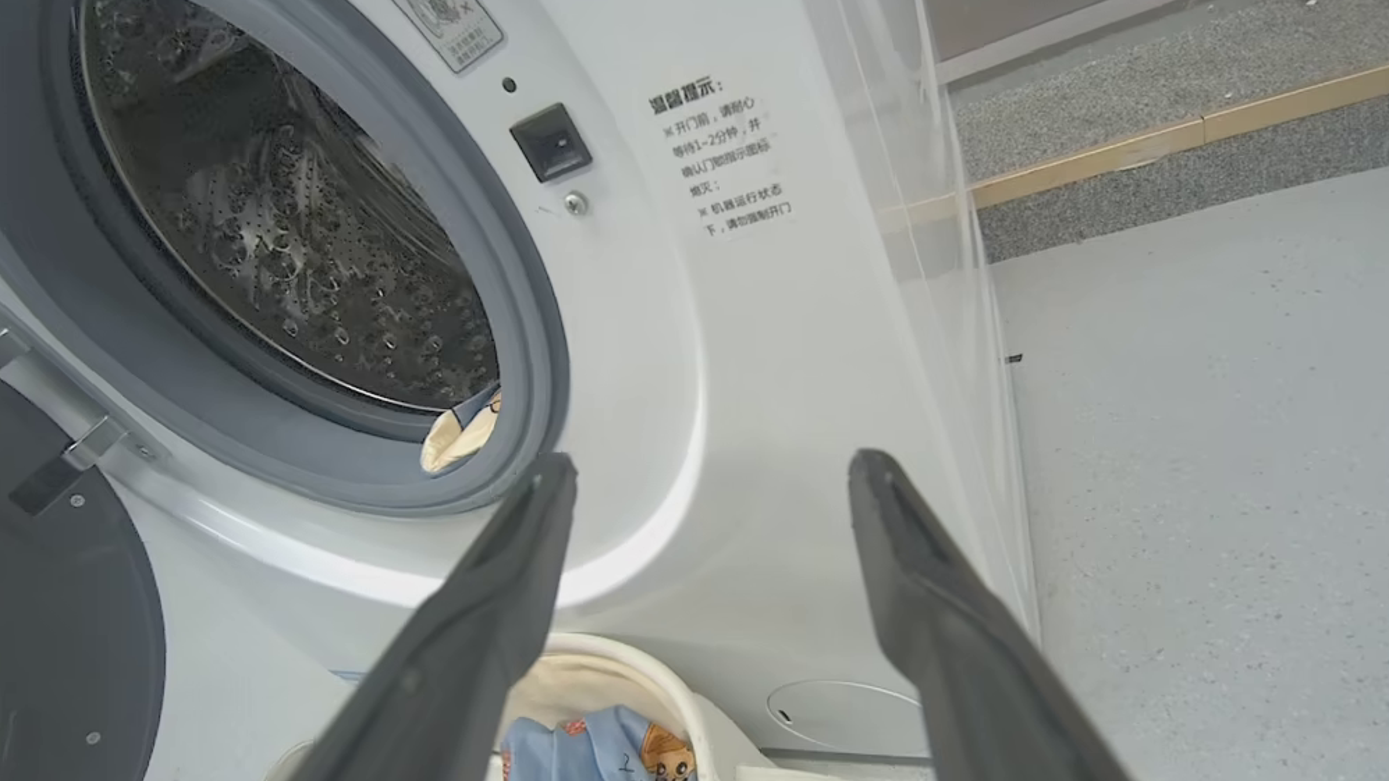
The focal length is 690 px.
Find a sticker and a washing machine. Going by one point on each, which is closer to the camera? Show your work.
Sticker: pixel (713, 121), depth ≈ 20.0 cm
Washing machine: pixel (336, 160), depth ≈ 62.5 cm
Depths: 20.0 < 62.5
Closer to the camera: sticker
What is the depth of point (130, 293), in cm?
40.6
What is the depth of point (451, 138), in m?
0.246
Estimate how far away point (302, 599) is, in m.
0.519
